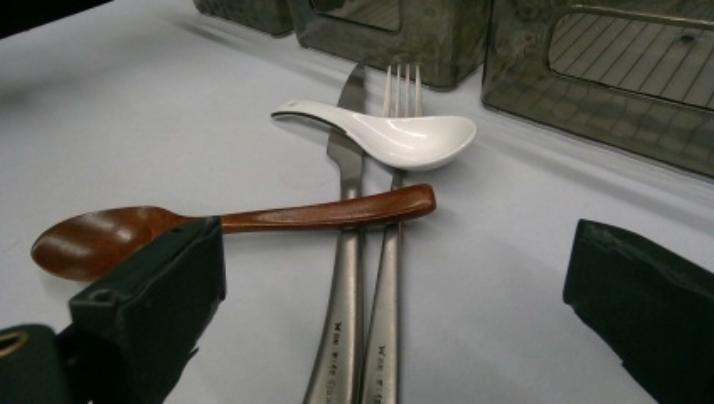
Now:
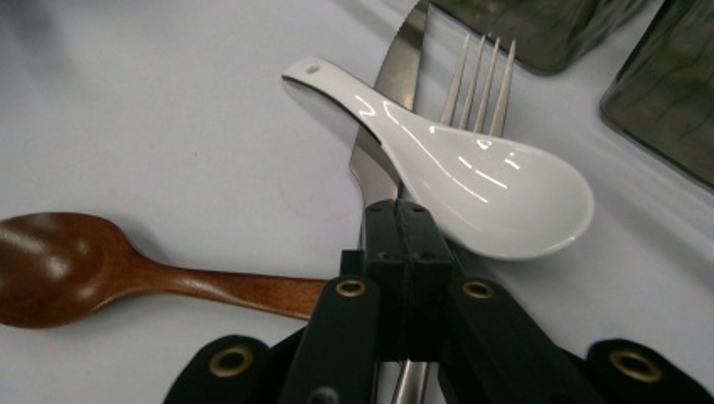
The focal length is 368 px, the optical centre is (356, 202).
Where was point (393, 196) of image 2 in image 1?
[359, 162]
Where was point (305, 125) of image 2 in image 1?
[292, 140]
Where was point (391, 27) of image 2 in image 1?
[341, 81]
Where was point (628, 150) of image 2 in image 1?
[502, 118]
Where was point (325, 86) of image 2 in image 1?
[303, 109]
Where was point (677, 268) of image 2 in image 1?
[541, 169]
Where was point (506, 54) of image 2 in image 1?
[414, 81]
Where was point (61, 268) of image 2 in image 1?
[128, 235]
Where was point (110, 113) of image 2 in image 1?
[143, 158]
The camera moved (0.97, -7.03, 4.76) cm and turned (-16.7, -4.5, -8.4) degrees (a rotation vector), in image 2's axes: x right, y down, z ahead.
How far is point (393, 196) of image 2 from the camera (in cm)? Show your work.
In image 1: (359, 162)
Lens distortion: small
Corrected for the turn = (359, 162) rotated by (16.7, 4.5, 8.4) degrees = (404, 50)
Disparity in y = 50 − 196 = -146 px
Pixels from centre = 50 − 202 = -152 px
Depth = (focal length × move down − pixels from centre × move ahead) ÷ disparity = (368 × (-7.03) − (-152) × 4.76) ÷ (-146) = (-2587.04 − (-723.52)) ÷ (-146) = -1863.52 ÷ (-146) = 12.8 cm
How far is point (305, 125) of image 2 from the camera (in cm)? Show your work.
In image 1: (292, 140)
Lens distortion: small
Corrected for the turn = (292, 140) rotated by (16.7, 4.5, 8.4) degrees = (336, 14)
Disparity in y = 14 − 125 = -111 px
Pixels from centre = 14 − 202 = -188 px
Depth = (focal length × move down − pixels from centre × move ahead) ÷ disparity = (368 × (-7.03) − (-188) × 4.76) ÷ (-111) = (-2587.04 − (-894.88)) ÷ (-111) = -1692.16 ÷ (-111) = 15.2 cm
